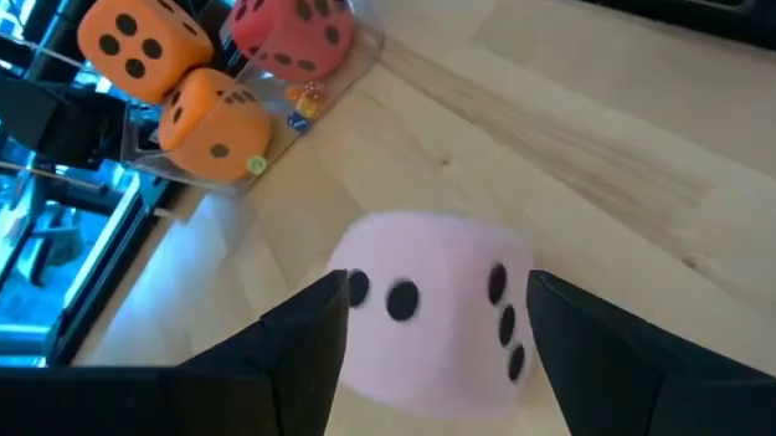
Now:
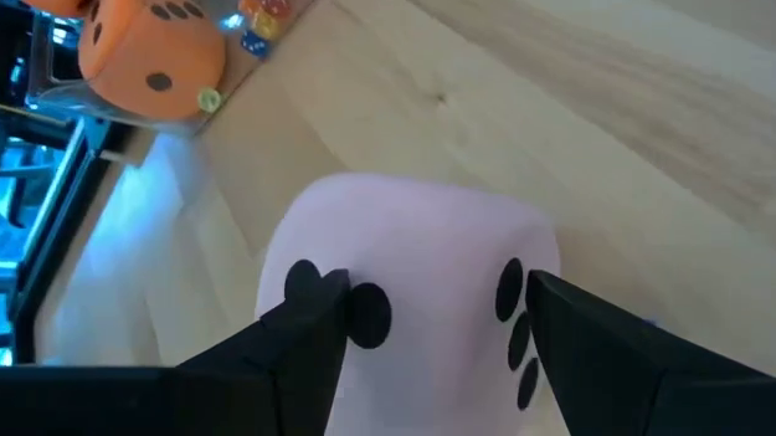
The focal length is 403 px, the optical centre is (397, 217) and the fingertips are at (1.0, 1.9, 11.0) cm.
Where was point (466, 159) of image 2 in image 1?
[465, 206]
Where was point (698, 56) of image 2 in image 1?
[616, 131]
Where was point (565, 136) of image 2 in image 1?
[535, 187]
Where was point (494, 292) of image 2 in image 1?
[486, 286]
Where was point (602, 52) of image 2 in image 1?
[557, 129]
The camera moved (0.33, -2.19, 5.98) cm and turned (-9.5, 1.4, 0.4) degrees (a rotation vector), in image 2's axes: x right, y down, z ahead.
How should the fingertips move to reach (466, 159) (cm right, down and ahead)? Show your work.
Match in image 1: (465, 206)
Lens distortion: small
Without the rotation = (465, 206) rotated by (9.5, -1.4, -0.4) degrees = (456, 138)
Parallax in y = 138 - 159 = -21 px
Pixels from centre = 138 - 217 = -79 px
Depth = (focal length × move down - pixels from centre × move ahead) / parallax = (403 × (-2.19) - (-79) × 5.98) / (-21) = (-882.57 - (-472.42)) / (-21) = -410.15 / (-21) = 19.5 cm
Right of the camera = (x - centre x) × depth / focal length = (466 - 397) × 19.5 / 403 = 3.3 cm
Down from the camera = (y - centre y) × depth / focal length = (159 - 217) × 19.5 / 403 = -2.8 cm
Offset = (right, down, depth) - fingertips = (3.3, -2.8, 19.5) - (1.0, 1.9, 11.0) = (2.3, -4.7, 8.5) cm
Would the fingertips close on that exact spot? no
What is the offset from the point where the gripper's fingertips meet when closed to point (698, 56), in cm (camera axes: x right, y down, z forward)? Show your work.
Match in image 1: (616, 131)
Lens distortion: small
Without the rotation = (616, 131) rotated by (9.5, -1.4, -0.4) degrees = (613, 58)
Parallax in x = 613 - 698 = -85 px
Pixels from centre = 613 - 397 = 216 px
Depth = (focal length × move right - pixels from centre × move ahead) / parallax = (403 × 0.33 - 216 × 5.98) / (-85) = (132.99 - 1291.68) / (-85) = -1158.69 / (-85) = 13.6 cm
Right of the camera ≈ 10.3 cm
Down from the camera ≈ -5.5 cm
Offset = (right, down, depth) - fingertips = (10.3, -5.5, 13.6) - (1.0, 1.9, 11.0) = (9.3, -7.4, 2.6) cm
Would the fingertips close on that exact spot? no
